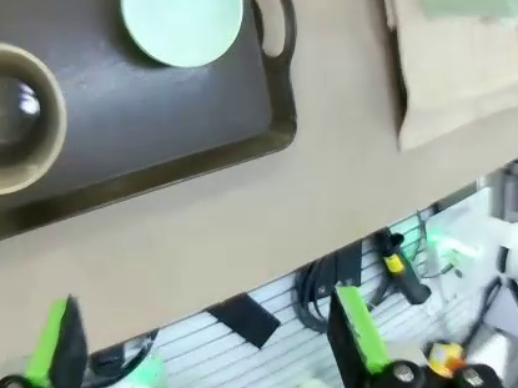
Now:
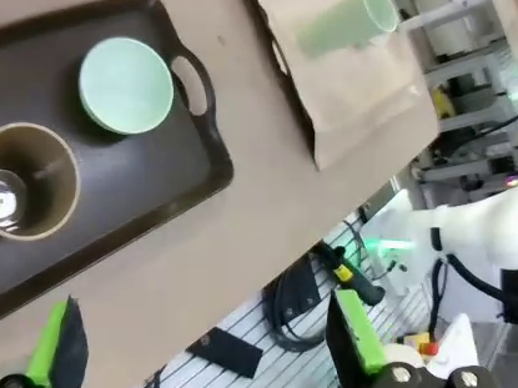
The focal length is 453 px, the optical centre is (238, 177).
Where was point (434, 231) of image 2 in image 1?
[503, 251]
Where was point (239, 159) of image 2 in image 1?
[308, 117]
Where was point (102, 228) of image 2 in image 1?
[120, 167]
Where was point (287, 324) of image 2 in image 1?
[315, 302]
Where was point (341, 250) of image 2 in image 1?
[399, 237]
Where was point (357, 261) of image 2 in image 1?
[413, 252]
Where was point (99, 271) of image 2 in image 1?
[105, 214]
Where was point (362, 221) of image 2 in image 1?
[433, 211]
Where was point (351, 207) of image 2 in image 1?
[424, 204]
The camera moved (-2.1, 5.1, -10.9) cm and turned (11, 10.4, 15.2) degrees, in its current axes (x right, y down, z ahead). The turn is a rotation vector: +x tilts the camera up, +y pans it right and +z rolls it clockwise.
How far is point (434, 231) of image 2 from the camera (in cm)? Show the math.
Same point in image 1: (503, 251)
Lens distortion: too large to triangulate
Estimated depth ≈ 94.5 cm
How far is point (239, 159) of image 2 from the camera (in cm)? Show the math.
Same point in image 1: (308, 117)
Lens distortion: small
Corrected for the turn = (308, 117) rotated by (-11, -10.4, -15.2) degrees = (219, 199)
Shift in y = 199 - 159 = 40 px
Pixels from centre = 199 - 177 = 22 px
Depth = (focal length * move down - pixels from centre * move ahead) / shift = (453 * 5.1 - 22 * (-10.9)) / 40 = (2310.3 - (-239.8)) / 40 = 2550.1 / 40 = 63.8 cm
